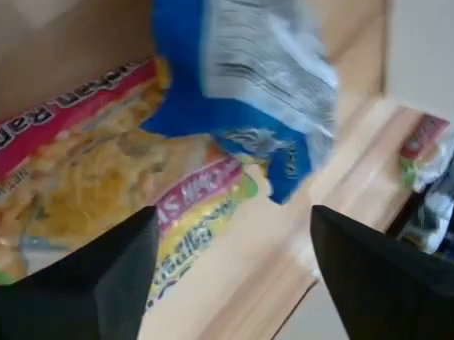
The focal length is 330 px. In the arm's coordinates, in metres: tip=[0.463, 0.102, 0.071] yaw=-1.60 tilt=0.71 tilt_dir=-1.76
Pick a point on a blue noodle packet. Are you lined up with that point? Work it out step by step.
Blue noodle packet: pixel (251, 95)
Going straight down, the gripper lands at: (169, 172)
Offset right in the picture ≈ 0.022 m
Offset up in the picture ≈ 0.034 m
Picture right, in the arm's axes = (cos(yaw), sin(yaw)) = (cos(-1.60), sin(-1.60)) = (-0.029, -1.000)
Picture up, in the arm's axes = (-sin(yaw), cos(yaw)) = (1.000, -0.029)
Move = offset right · picture right + offset up · picture up = 0.022 · (-0.029, -1.000) + 0.034 · (1.000, -0.029) = (0.033, -0.023) m
Goal = tip + move = (0.463, 0.102) + (0.033, -0.023) = (0.496, 0.079) m
Distance to move = √(0.033² + (-0.023)²) = 0.040 m
Lined up (within 0.02 m)? 0.040 ≥ 0.02, so no
